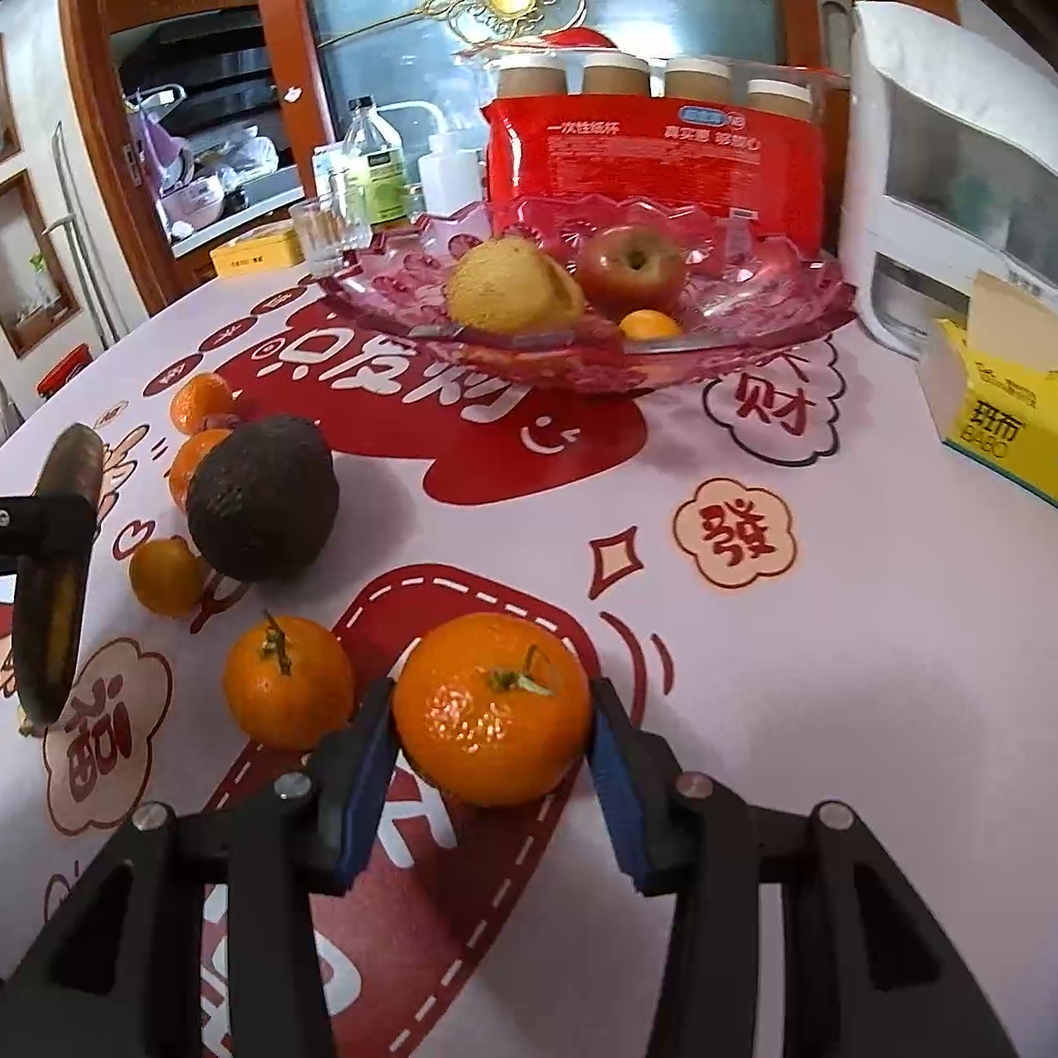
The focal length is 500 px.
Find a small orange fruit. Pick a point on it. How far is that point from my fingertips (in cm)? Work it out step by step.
Where the fingertips would meet: at (495, 697), depth ≈ 12.9 cm
Small orange fruit: at (491, 706), depth ≈ 9.4 cm
Forward = object depth - fingertip depth = 9.4 - 12.9 = -3.5 cm
Right of the fingertips ≈ -0.1 cm
Down from the fingertips ≈ -0.8 cm
Total distance = √(forward² + right² + down²) = √((-3.5)² + (-0.1)² + (-0.8)²) = 3.6 cm
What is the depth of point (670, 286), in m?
0.24
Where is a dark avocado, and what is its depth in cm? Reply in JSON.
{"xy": [265, 494], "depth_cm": 14.8}
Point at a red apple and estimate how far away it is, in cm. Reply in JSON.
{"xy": [627, 269], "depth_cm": 23.6}
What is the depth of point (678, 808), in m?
0.07
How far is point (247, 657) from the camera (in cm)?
12.5
